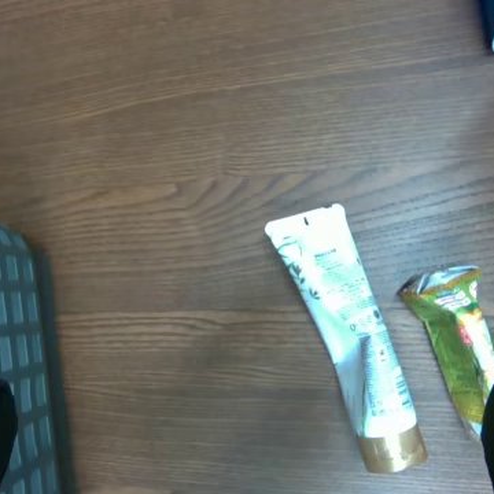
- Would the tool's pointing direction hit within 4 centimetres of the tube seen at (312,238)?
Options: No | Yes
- No
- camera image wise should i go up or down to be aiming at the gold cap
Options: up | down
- down
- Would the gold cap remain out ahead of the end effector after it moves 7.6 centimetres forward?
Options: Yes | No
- Yes
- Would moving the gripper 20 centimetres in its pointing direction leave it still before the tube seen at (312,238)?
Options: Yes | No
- Yes
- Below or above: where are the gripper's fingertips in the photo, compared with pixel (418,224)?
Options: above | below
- below
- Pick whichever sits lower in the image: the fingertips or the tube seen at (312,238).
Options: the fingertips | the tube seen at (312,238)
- the fingertips
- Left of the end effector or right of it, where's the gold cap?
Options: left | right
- right
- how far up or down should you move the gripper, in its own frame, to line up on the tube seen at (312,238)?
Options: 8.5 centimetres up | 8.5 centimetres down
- 8.5 centimetres down
